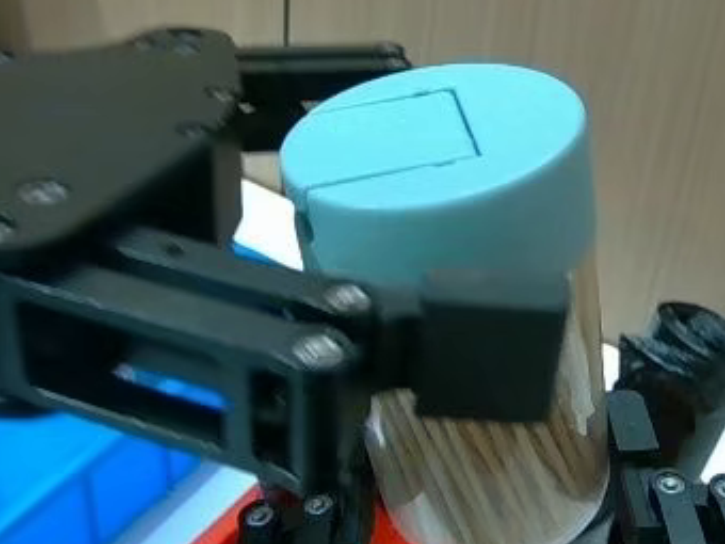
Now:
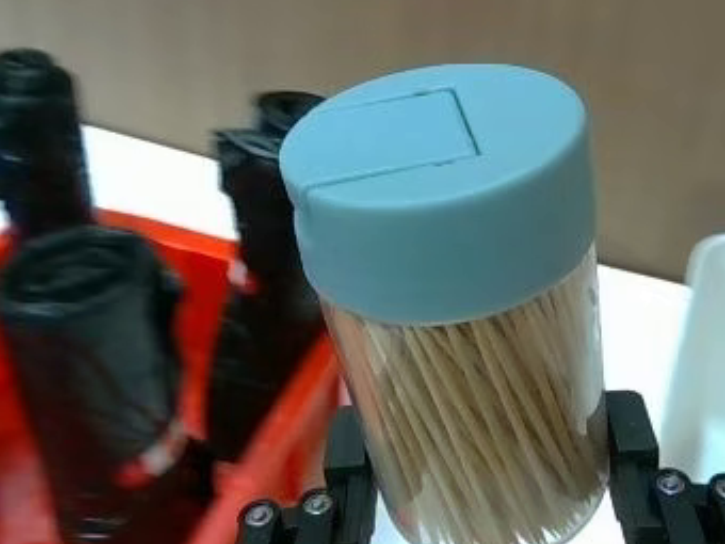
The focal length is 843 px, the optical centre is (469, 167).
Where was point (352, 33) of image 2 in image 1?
[681, 211]
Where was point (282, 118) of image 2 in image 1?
[686, 333]
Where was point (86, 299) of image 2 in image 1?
hidden
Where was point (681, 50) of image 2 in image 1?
out of view
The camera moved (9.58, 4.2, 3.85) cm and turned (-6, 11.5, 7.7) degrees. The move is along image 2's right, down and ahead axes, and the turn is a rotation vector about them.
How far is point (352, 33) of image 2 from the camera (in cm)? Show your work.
Same point in image 1: (681, 211)
Lens distortion: small
Corrected for the turn = (681, 211) rotated by (6, -11.5, -7.7) degrees = (506, 106)
Disparity in x = 506 - 352 = 154 px
Pixels from centre = 506 - 469 = 37 px
Depth = (focal length * move right - pixels from centre * move ahead) / disparity = (843 * 9.58 - 37 * 3.85) / 154 = (8075.94 - 142.45) / 154 = 7933.49 / 154 = 51.5 cm
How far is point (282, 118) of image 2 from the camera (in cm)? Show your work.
Same point in image 1: (686, 333)
Lens distortion: small
Corrected for the turn = (686, 333) rotated by (6, -11.5, -7.7) degrees = (524, 221)
Disparity in x = 524 - 282 = 242 px
Pixels from centre = 524 - 469 = 55 px
Depth = (focal length * move right - pixels from centre * move ahead) / disparity = (843 * 9.58 - 55 * 3.85) / 242 = (8075.94 - 211.75) / 242 = 7864.19 / 242 = 32.5 cm
